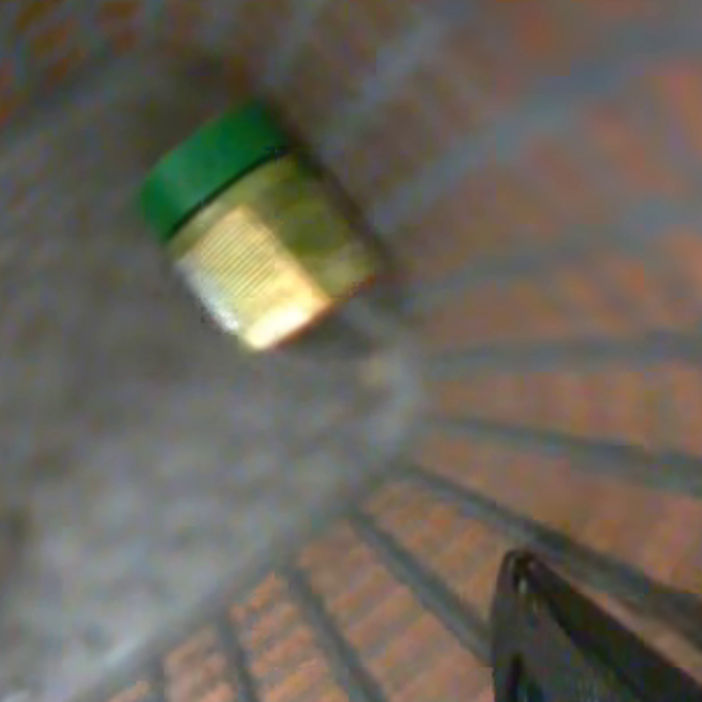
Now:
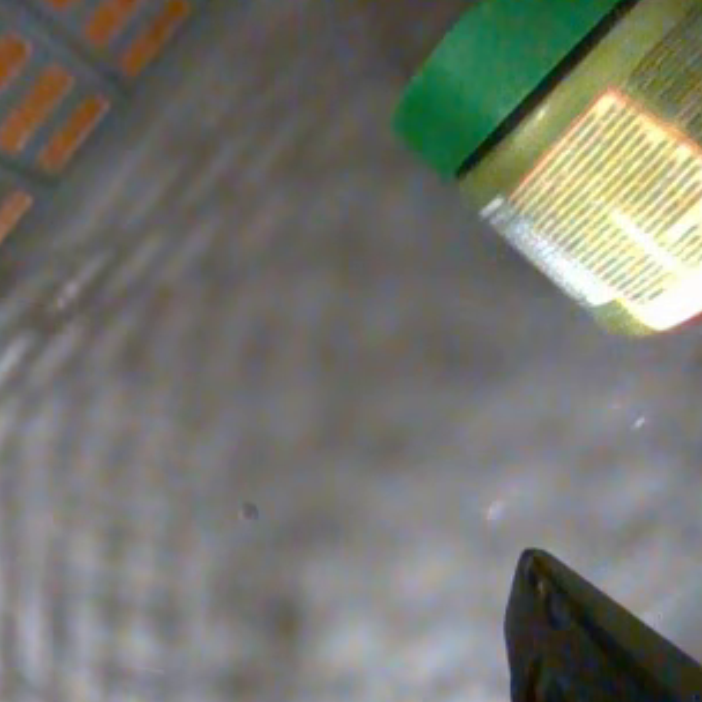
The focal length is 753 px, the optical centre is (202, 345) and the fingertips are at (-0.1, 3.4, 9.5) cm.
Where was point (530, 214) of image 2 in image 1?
[199, 269]
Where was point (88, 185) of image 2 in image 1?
out of view
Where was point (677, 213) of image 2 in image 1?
[267, 281]
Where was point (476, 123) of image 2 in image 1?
[177, 209]
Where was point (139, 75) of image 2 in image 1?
out of view
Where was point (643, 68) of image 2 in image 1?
[259, 200]
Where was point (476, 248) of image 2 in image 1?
[170, 286]
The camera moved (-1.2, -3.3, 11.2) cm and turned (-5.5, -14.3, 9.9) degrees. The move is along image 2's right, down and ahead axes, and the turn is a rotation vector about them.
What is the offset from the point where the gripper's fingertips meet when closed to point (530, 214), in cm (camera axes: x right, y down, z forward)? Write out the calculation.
In image 1: (199, 269)
Lens distortion: small
Corrected for the turn = (199, 269) rotated by (5.5, 14.3, -9.9) degrees = (371, 177)
Parallax in x = 371 - 530 = -159 px
Pixels from centre = 371 - 202 = 169 px
Depth = (focal length × move right - pixels from centre × move ahead) / parallax = (753 × (-1.2) - 169 × 11.2) / (-159) = (-903.6 - 1892.8) / (-159) = -2796.4 / (-159) = 17.6 cm
Right of the camera = (x - centre x) × depth / focal length = (530 - 202) × 17.6 / 753 = 7.7 cm
Down from the camera = (y - centre y) × depth / focal length = (214 - 345) × 17.6 / 753 = -3.1 cm
Offset = (right, down, depth) - fingertips = (7.7, -3.1, 17.6) - (-0.1, 3.4, 9.5) = (7.8, -6.5, 8.1) cm
Between the fingers? no
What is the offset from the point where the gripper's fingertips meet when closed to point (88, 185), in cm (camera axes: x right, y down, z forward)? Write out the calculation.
In image 1: out of view, so can't triangulate
Depth by eye ≈ 23.8 cm
Right of the camera = (x - centre x) × depth / focal length = (88 - 202) × 23.8 / 753 = -3.6 cm
Down from the camera = (y - centre y) × depth / focal length = (185 - 345) × 23.8 / 753 = -5.1 cm
Offset = (right, down, depth) - fingertips = (-3.6, -5.1, 23.8) - (-0.1, 3.4, 9.5) = (-3.5, -8.5, 14.3) cm
Between the fingers? no
